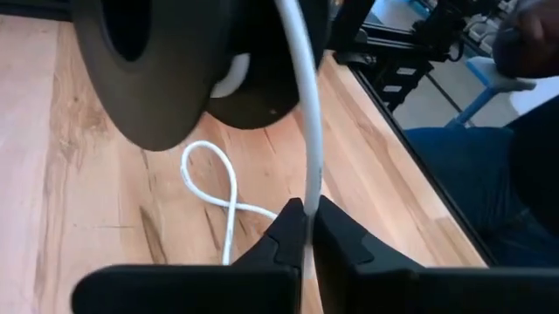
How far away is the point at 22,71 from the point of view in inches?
9.35

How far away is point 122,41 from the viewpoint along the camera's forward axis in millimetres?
65

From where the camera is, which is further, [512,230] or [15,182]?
[512,230]

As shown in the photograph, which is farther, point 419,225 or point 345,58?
point 345,58

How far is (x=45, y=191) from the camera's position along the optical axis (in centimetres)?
18.9

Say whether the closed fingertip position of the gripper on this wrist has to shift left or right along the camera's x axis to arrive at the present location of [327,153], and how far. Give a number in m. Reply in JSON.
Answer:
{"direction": "right", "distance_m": 0.038}

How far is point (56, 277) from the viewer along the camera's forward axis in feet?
0.54

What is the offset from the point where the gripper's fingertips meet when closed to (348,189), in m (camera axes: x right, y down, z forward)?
(0.056, 0.011, 0.173)

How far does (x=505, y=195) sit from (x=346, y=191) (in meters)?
0.54

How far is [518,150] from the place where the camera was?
607mm

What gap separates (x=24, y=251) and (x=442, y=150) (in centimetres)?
70.4

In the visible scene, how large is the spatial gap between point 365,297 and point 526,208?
74.3cm

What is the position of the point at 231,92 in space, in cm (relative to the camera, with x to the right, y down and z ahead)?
(-1.4, -1.8, 7.6)

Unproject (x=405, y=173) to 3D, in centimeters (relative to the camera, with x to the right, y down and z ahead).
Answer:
(14.4, 1.6, 32.8)

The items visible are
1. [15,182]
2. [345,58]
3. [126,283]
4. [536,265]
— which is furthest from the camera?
[536,265]

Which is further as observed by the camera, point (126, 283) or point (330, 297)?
point (330, 297)

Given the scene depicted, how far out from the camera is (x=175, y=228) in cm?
20.3

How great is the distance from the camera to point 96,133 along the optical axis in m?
0.23

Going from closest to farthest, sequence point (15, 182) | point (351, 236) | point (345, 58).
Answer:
point (351, 236), point (15, 182), point (345, 58)

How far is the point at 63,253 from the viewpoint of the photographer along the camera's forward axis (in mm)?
171

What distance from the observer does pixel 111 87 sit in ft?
0.23

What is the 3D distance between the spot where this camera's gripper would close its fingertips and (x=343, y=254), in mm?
47

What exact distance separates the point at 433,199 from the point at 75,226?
0.33 meters

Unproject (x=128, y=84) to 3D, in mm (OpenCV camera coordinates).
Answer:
(-36, -18, 66)

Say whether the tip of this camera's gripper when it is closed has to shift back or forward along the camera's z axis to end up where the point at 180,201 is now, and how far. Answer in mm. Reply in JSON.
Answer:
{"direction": "forward", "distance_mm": 107}

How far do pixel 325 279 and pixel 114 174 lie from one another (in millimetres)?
193

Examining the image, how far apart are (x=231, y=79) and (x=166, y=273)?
50 mm
